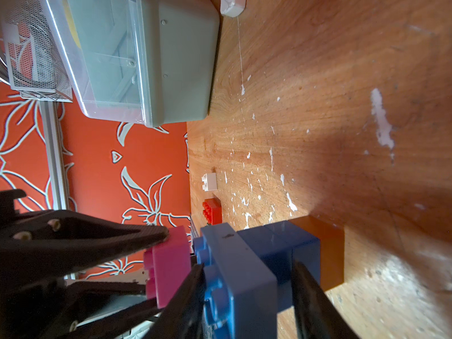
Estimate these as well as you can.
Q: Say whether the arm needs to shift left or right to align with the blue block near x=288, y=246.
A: Right.
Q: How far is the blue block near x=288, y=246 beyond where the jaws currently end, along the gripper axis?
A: Approx. 10 millimetres.
